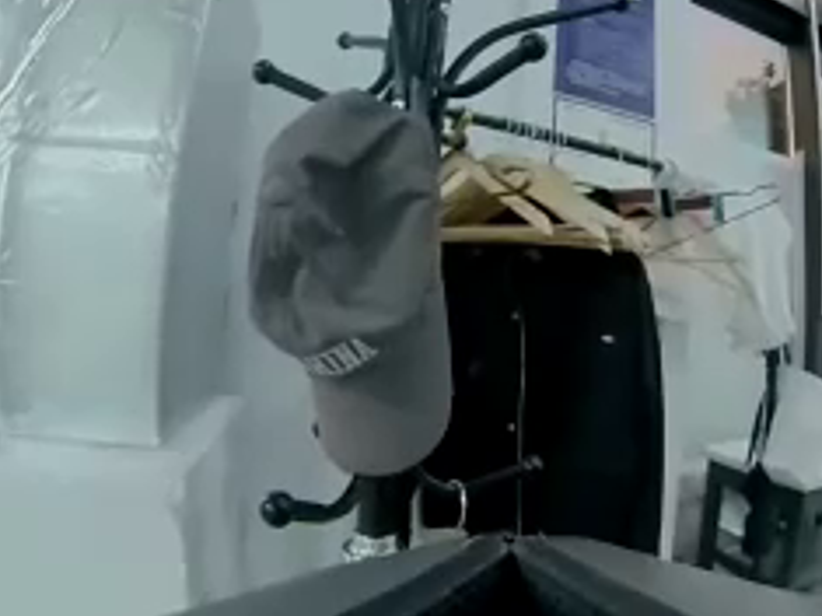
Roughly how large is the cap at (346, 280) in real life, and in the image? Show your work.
True span: about 27.4 cm
Edge pixels: (334, 96), (360, 474)
Span in the image = sqrt((360 - 334)^2 + (474 - 96)^2) = 379 px
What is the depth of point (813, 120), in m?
1.981
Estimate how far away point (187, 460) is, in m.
0.499
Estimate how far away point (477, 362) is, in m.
0.991
